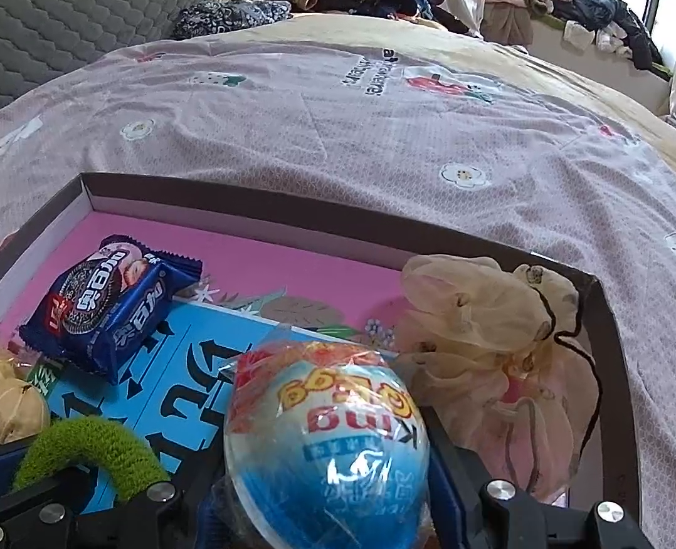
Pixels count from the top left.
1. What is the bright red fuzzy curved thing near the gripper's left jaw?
The fuzzy curved thing there is green, not red, and it looks like a bent piece of fuzzy cord.
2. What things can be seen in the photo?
There is a shallow box on a patterned bed sheet, holding a blue snack packet, a plastic-wrapped egg, a fuzzy green curved item and a sheer beige fabric item, with black gripper jaws in front.
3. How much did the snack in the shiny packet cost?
The photo doesn't show a price, so I can't tell how much it cost.
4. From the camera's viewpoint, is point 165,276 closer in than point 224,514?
nope
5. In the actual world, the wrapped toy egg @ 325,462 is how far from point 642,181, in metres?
0.457
